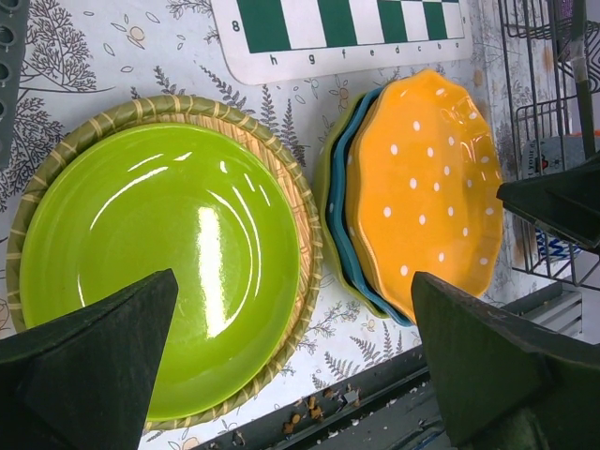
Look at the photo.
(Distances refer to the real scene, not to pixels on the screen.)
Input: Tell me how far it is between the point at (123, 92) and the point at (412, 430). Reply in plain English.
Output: The real-world distance between the point at (123, 92) and the point at (412, 430) is approximately 0.379 metres.
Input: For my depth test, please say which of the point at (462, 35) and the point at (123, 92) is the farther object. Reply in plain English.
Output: Looking at the point at (462, 35) and the point at (123, 92), the one further back is the point at (462, 35).
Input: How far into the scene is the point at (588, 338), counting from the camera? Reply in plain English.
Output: The distance between the lens and the point at (588, 338) is 0.725 metres.
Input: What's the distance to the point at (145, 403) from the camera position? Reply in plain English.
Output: The camera is separated from the point at (145, 403) by 0.120 metres.
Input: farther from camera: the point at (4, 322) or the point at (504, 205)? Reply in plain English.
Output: Of the point at (4, 322) and the point at (504, 205), the camera is farther from the point at (504, 205).
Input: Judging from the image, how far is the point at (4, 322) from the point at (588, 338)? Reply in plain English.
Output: The point at (588, 338) lies at a distance from the point at (4, 322) of about 0.869 metres.
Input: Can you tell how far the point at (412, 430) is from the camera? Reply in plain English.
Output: The scene depth at the point at (412, 430) is 0.386 metres.
